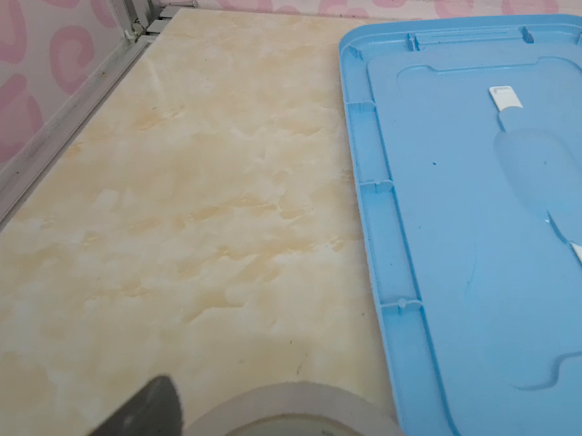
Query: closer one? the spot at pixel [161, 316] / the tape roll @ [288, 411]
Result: The tape roll @ [288, 411] sits closer.
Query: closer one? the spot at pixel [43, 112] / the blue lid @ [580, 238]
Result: The blue lid @ [580, 238] sits closer.
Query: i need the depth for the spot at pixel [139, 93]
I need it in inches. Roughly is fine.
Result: Close to 14in.
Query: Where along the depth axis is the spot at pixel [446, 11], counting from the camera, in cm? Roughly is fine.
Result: It's about 40cm away.
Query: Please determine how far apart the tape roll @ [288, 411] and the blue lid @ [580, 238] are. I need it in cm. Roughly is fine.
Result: It comes to 18cm.
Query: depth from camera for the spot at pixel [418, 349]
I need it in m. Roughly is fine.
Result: It's roughly 0.20m from the lens.
